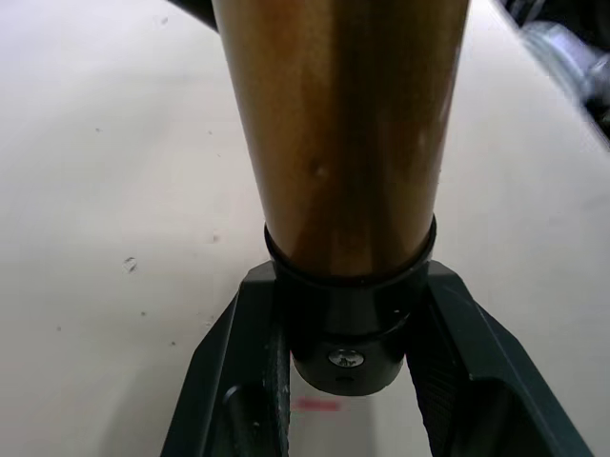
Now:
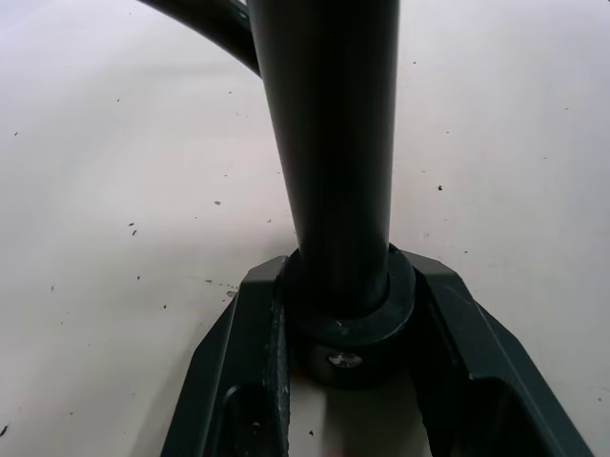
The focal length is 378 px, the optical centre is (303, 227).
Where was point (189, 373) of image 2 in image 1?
on the gripper
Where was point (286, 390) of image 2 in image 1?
on the gripper
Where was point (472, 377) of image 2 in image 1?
on the gripper
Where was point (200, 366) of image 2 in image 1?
on the gripper
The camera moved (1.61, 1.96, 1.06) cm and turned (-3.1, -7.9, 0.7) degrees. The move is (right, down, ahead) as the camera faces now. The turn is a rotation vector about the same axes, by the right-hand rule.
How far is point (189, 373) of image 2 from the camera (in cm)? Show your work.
Match in image 1: it moves with the camera, so can't triangulate
Depth by eye ≈ 6.2 cm
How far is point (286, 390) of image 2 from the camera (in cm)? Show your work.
Match in image 1: it moves with the camera, so can't triangulate
Depth by eye ≈ 7.2 cm
